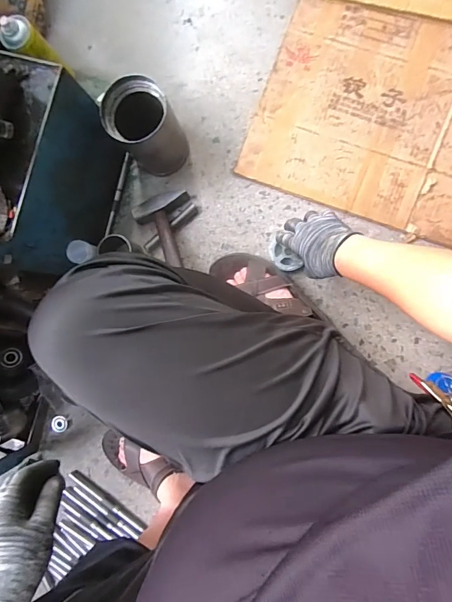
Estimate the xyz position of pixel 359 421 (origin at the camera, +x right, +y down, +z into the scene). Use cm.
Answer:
(12.3, 11.1, 34.4)

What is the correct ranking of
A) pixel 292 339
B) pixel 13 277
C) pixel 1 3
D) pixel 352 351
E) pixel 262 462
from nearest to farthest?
pixel 262 462, pixel 292 339, pixel 352 351, pixel 13 277, pixel 1 3

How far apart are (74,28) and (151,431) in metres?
0.918

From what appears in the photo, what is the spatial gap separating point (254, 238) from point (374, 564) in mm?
659

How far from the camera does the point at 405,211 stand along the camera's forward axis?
744 millimetres

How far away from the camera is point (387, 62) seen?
2.456ft

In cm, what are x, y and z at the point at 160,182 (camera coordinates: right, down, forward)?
(-14.3, -25.9, 81.7)

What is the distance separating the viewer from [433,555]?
0.556 feet

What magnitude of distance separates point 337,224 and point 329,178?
201mm

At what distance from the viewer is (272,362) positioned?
0.358m

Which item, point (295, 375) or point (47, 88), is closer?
point (295, 375)

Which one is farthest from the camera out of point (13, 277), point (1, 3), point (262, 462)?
point (1, 3)

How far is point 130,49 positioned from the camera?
83.5 centimetres

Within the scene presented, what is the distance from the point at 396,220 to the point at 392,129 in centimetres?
18.4

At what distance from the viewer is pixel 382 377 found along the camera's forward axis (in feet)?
1.355

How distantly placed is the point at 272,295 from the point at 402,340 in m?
0.278

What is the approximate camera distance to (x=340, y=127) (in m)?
0.758

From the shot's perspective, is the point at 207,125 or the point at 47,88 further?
the point at 207,125

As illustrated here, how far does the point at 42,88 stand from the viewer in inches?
23.33

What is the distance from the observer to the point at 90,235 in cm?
77.3

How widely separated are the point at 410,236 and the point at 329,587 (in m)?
0.690

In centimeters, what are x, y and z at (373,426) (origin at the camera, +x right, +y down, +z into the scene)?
(13.3, 11.3, 33.7)
